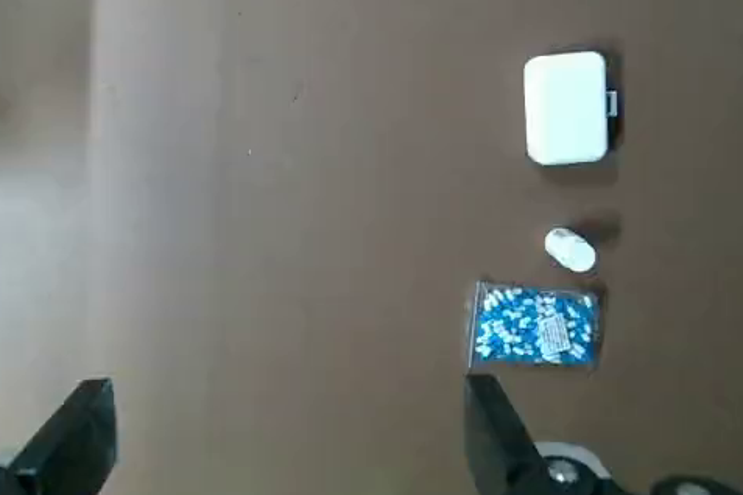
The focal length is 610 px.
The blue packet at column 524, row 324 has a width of 8.3 centimetres.
